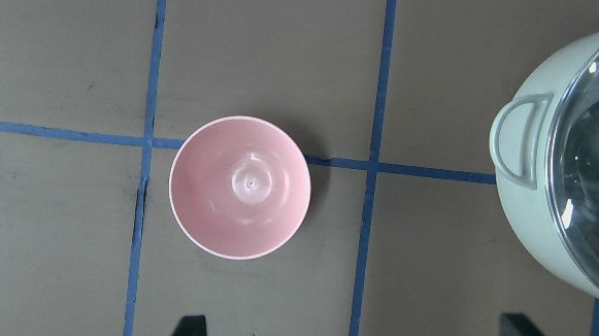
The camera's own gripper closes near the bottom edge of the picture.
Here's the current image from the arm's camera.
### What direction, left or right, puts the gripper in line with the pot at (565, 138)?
Right.

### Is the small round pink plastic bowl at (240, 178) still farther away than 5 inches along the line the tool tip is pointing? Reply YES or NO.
YES.

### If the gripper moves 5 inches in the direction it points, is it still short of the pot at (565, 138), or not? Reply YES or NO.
YES.

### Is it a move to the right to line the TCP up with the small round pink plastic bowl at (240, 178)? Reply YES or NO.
NO.

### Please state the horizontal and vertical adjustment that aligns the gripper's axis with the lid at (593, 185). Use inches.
Right 9.6 inches / up 0.0 inches.

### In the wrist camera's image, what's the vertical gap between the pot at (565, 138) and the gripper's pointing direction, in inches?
Up 1.9 inches.

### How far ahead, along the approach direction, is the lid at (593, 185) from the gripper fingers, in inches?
10.8 inches.

